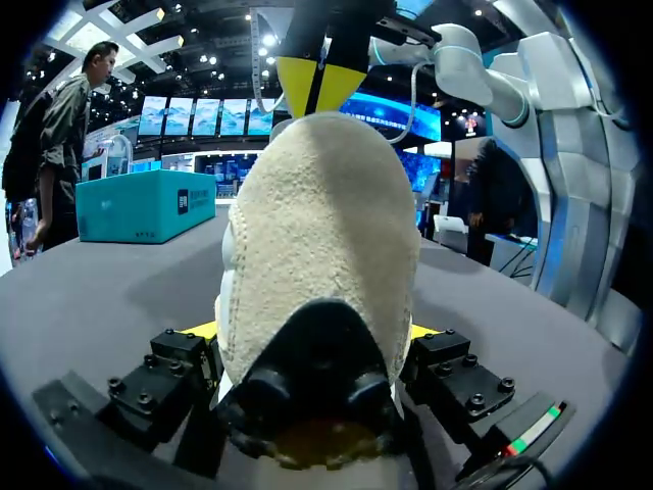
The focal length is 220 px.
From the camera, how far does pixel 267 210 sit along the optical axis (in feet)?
0.201

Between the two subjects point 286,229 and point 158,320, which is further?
point 158,320

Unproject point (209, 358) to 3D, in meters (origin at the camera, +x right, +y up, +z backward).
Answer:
(-0.044, -0.046, -0.070)

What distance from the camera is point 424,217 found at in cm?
253.1

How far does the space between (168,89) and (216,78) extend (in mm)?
1408

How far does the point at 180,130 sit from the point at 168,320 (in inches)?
226.58

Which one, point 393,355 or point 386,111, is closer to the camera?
point 393,355

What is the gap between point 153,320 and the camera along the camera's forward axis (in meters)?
0.131

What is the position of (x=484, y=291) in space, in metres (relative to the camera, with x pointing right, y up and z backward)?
(0.215, -0.061, -0.218)

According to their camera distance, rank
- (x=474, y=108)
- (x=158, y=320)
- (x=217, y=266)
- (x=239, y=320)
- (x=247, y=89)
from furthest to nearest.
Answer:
(x=247, y=89)
(x=474, y=108)
(x=217, y=266)
(x=158, y=320)
(x=239, y=320)

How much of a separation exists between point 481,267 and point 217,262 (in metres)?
0.433

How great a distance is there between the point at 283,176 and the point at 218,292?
0.176m

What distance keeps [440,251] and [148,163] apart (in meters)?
6.092

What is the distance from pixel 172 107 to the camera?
3629 millimetres

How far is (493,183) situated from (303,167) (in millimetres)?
1545

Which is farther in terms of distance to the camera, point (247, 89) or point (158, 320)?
point (247, 89)

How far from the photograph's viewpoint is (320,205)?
0.201ft

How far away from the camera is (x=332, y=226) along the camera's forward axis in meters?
0.061

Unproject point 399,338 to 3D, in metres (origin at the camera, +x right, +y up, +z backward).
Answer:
(0.026, -0.031, -0.063)

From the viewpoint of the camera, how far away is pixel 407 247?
0.065 m

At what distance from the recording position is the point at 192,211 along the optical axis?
1.529 ft

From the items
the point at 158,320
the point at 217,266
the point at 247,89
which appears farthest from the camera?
the point at 247,89

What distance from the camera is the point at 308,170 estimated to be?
0.201ft
